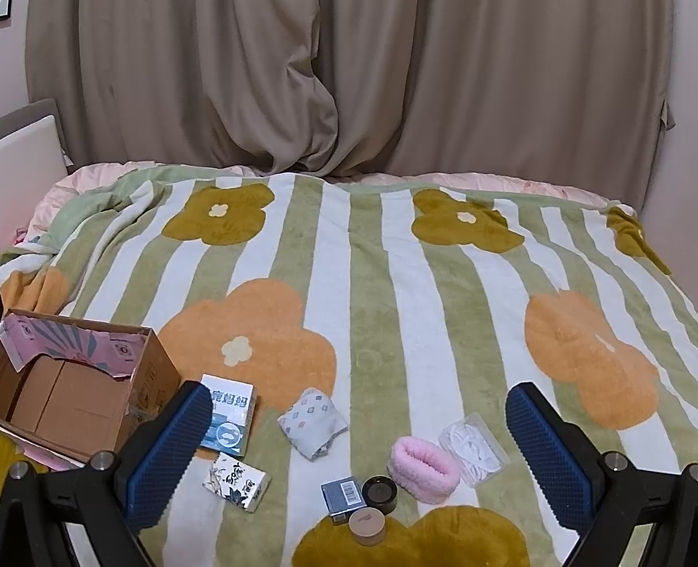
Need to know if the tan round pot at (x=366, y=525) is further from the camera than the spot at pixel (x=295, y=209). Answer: no
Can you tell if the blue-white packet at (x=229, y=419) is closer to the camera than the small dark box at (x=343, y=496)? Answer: no
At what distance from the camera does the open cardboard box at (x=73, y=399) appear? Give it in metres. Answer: 0.357 m
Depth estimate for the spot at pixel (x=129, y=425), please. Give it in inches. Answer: 10.7 in
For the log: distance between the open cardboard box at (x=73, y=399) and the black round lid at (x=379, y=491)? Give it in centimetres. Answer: 42.8 cm
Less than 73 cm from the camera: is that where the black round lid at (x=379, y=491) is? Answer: yes
